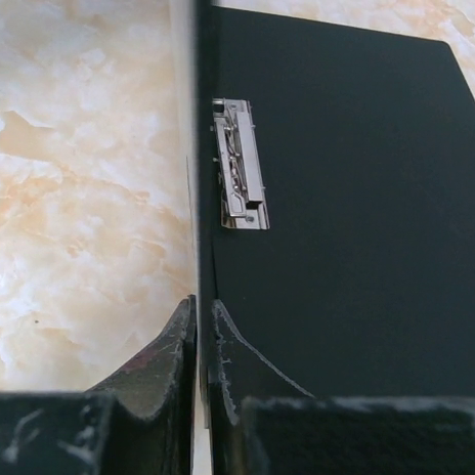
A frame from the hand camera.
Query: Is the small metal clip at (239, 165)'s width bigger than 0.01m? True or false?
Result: true
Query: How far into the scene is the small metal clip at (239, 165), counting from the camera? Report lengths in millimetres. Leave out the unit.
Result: 281
